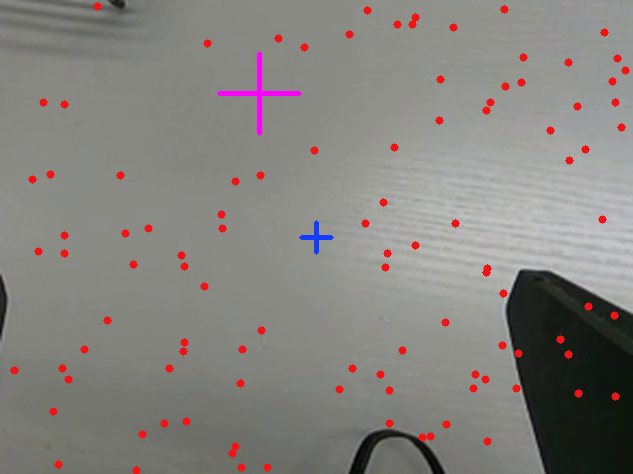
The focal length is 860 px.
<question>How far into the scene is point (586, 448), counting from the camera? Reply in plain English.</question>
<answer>Around 0.119 meters.</answer>
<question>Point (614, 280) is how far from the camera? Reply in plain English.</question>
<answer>The camera is 0.402 meters from point (614, 280).</answer>
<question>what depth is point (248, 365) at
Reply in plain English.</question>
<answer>Roughly 0.418 meters.</answer>
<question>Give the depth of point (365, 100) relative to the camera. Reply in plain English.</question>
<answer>Its depth is about 0.423 meters.</answer>
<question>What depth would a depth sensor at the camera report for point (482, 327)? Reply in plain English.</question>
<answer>Around 0.407 meters.</answer>
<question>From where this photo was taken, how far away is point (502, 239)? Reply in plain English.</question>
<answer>Roughly 0.410 meters from the viewpoint.</answer>
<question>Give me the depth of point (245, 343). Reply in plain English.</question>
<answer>0.420 meters.</answer>
